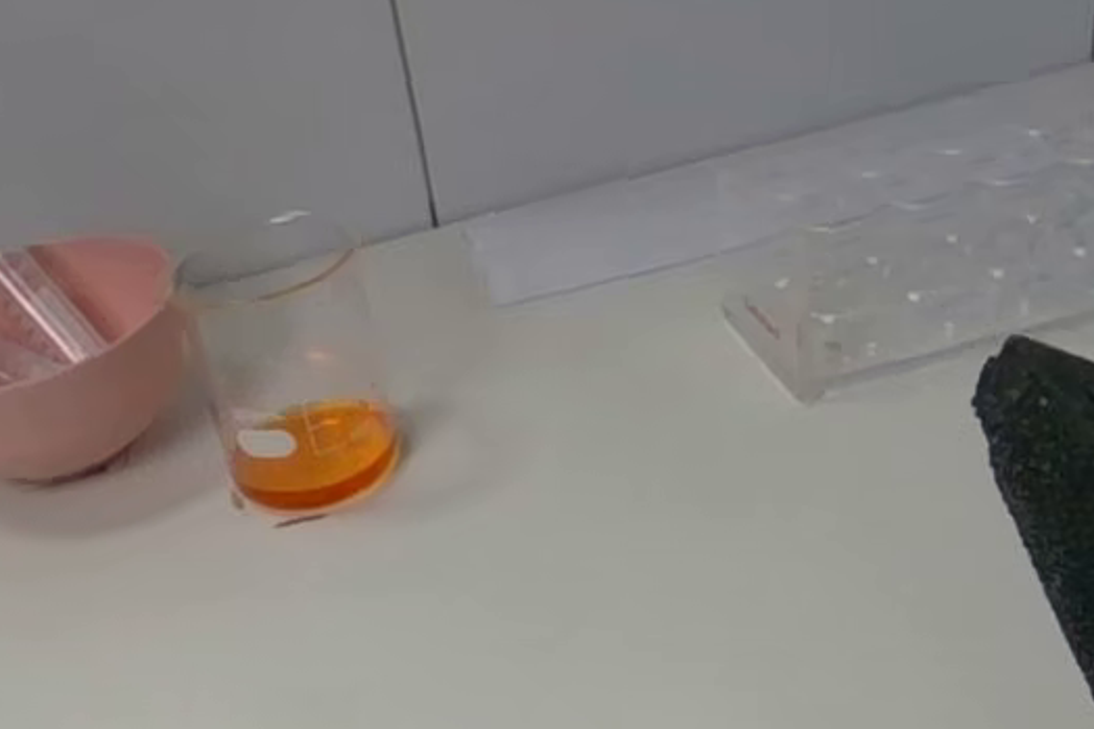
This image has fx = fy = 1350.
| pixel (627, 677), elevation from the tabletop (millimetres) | 0 |
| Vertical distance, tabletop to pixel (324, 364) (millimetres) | 61 |
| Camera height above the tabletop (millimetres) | 339 |
